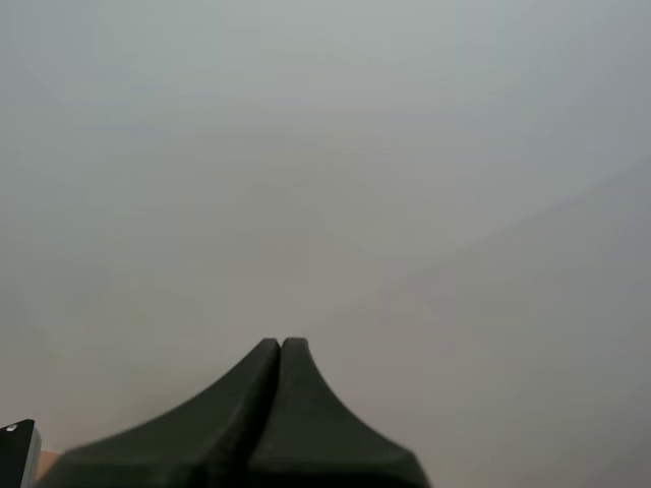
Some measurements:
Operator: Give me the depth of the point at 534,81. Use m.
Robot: About 0.271 m.
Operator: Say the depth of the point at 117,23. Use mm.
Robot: 297 mm from the camera.
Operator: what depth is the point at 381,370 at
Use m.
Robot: It's roughly 0.394 m from the lens.
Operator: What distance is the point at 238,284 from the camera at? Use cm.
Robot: About 38.1 cm.
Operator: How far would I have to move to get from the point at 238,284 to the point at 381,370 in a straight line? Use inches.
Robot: About 6.5 in.
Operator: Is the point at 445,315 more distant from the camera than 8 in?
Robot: Yep.
